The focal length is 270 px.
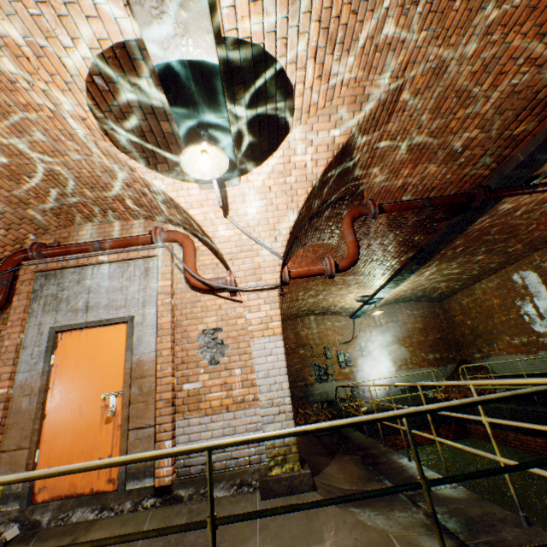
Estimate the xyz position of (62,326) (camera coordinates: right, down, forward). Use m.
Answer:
(-3.18, 0.79, 4.13)

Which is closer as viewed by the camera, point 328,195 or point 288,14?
point 288,14

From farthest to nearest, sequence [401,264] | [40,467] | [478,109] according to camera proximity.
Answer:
[401,264]
[478,109]
[40,467]

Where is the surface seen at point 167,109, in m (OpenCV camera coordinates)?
(-1.14, -1.75, 2.92)

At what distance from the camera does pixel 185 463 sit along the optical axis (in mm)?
3543

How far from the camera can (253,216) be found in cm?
412

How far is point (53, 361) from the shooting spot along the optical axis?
398 cm

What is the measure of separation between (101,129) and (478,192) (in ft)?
19.4

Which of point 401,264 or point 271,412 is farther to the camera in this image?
point 401,264

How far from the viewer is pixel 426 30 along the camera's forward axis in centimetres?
288

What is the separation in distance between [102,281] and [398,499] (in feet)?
16.9

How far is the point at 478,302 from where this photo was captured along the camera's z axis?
1195 centimetres

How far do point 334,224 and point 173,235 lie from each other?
339 cm

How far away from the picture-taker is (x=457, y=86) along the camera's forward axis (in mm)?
3496

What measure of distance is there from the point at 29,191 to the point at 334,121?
14.8ft

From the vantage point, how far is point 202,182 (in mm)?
3760

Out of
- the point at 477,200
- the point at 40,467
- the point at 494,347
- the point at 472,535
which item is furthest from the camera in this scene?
the point at 494,347

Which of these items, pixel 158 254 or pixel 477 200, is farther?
pixel 477 200

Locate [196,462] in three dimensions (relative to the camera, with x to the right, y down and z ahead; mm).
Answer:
(-1003, 2454, 3545)

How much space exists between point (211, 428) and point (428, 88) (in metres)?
5.27

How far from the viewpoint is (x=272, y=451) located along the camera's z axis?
135 inches

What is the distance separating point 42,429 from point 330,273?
455 cm

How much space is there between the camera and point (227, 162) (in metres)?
2.87
